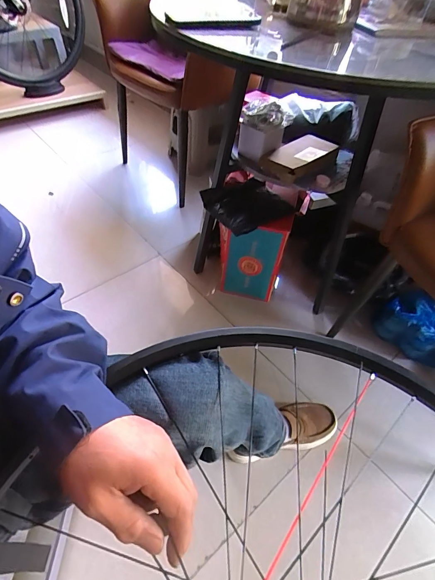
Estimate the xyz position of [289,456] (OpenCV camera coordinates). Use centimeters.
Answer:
(17.0, 39.2, 78.1)

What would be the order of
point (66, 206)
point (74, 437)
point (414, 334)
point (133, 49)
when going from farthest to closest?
point (66, 206)
point (133, 49)
point (414, 334)
point (74, 437)

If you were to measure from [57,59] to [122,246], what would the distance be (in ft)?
4.953

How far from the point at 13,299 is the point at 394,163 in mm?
1150

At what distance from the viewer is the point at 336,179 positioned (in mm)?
820

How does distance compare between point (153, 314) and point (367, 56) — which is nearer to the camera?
point (367, 56)

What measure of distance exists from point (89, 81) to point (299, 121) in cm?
157.7

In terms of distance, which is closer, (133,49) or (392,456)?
(392,456)

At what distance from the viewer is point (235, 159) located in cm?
89.6

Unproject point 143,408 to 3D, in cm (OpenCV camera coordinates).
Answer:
(-8.1, 13.0, 36.5)

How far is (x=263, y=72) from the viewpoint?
18.99 inches

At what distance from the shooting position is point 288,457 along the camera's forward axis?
781 mm

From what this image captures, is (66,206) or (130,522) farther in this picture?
(66,206)

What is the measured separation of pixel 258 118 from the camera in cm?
80.8

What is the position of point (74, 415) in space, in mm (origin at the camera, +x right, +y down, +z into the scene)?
(-117, 102, 271)

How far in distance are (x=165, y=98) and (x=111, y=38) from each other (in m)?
0.365

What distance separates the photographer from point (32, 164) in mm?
1593

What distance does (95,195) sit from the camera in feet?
4.586

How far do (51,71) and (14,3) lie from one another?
1.912 feet

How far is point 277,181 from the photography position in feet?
2.661

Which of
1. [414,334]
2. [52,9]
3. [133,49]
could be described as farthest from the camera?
[52,9]

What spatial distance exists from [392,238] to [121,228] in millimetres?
964

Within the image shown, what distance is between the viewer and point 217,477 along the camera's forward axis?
0.735m
